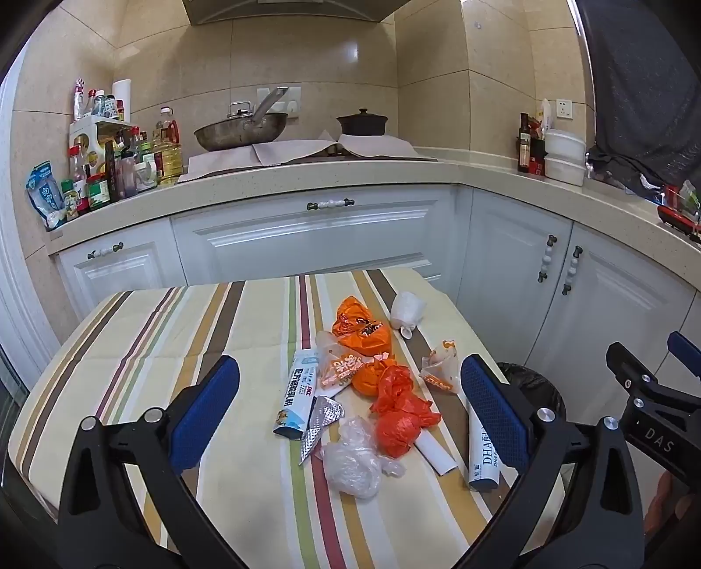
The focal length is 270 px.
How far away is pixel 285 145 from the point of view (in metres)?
0.650

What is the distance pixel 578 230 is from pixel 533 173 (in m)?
0.543

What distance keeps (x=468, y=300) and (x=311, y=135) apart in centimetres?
92.6

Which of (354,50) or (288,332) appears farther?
(354,50)

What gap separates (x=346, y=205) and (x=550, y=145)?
81.8 cm

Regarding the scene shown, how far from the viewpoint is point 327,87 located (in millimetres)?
966

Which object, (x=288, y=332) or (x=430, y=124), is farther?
(x=430, y=124)

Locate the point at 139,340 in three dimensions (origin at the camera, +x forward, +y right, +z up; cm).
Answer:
(35.8, -37.0, -10.0)

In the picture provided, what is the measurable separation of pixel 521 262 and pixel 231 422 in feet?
2.328

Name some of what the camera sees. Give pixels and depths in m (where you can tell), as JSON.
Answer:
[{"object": "blue-white sachet", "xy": [298, 398], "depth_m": 0.258}, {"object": "striped table", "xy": [175, 332], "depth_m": 0.384}, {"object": "orange bag", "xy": [361, 330], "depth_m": 0.345}, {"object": "foil strip", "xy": [322, 420], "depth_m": 0.242}, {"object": "clear plastic wad", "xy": [352, 459]}, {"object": "red bag", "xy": [401, 415], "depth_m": 0.215}]

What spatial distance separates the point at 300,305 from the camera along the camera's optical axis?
46.1 cm

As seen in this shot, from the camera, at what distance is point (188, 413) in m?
0.068

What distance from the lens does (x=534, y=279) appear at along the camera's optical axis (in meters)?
0.576

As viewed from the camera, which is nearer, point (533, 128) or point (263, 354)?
point (263, 354)

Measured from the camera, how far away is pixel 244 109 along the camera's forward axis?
0.683m

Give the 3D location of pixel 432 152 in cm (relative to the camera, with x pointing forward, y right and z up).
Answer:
(97.8, 33.1, 53.2)

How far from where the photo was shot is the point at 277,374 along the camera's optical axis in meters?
0.317

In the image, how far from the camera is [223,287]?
20.52 inches
